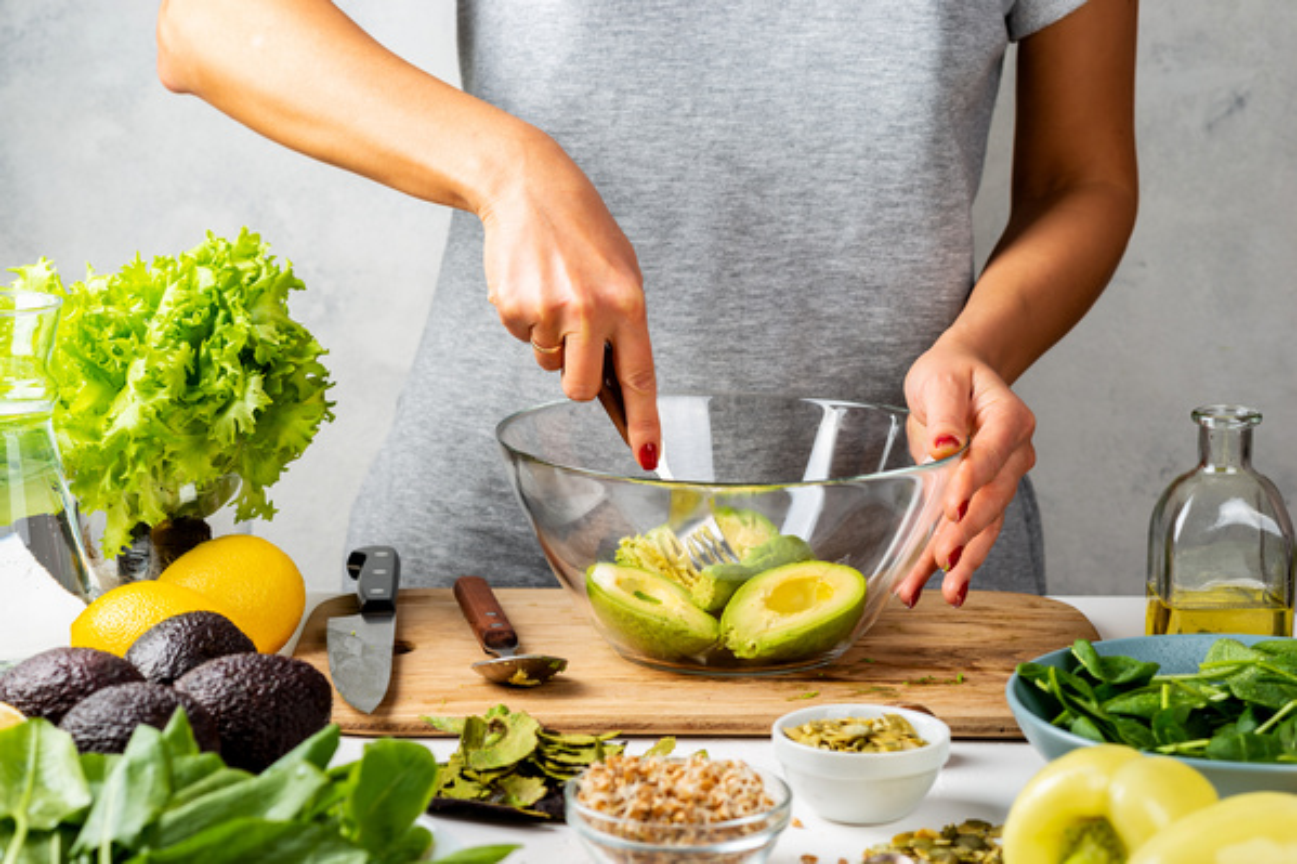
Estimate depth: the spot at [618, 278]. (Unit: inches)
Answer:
41.6 inches.
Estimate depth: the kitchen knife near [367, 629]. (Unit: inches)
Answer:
45.1 inches.
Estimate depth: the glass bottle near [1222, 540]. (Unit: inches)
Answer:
42.7 inches.
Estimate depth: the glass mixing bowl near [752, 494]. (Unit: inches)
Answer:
41.2 inches.
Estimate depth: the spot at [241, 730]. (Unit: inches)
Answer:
34.7 inches.
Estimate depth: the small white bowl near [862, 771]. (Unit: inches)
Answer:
36.0 inches.
